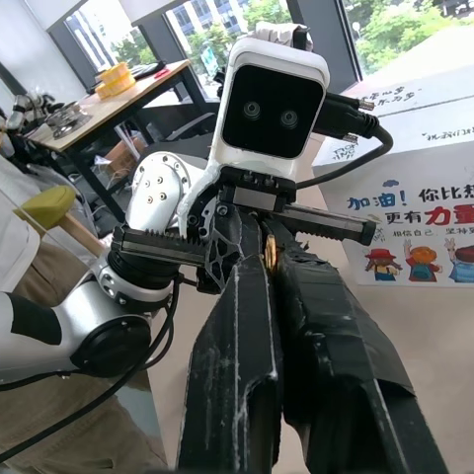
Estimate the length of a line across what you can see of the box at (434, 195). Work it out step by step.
True span ≈ 17.4 cm
Opposite edges: (434, 76), (434, 284)
Span in pixels = 284 - 76 = 208 px
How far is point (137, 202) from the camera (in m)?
0.291
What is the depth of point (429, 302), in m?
0.331
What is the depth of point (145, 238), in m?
0.177
